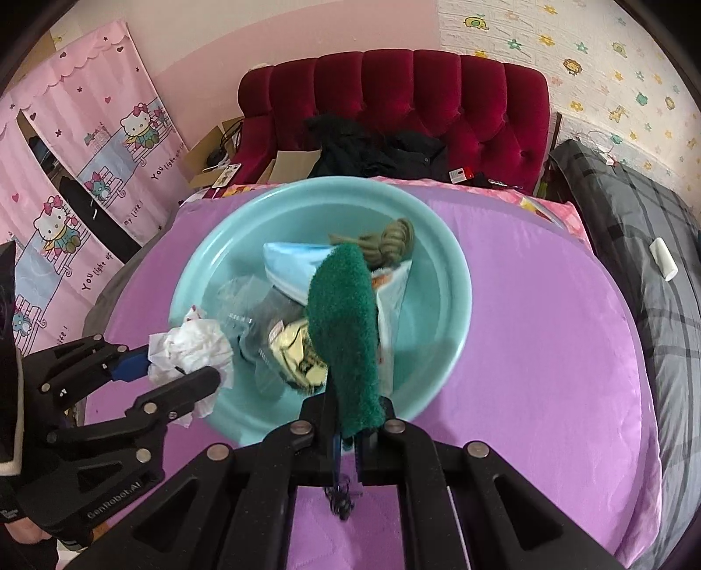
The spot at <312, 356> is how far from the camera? Roughly 24.0 cm from the viewpoint.
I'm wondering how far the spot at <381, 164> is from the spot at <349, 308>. It comes to 81.4 cm.
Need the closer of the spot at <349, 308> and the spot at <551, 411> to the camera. The spot at <349, 308> is closest.
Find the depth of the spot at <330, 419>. 8.6 cm from the camera.
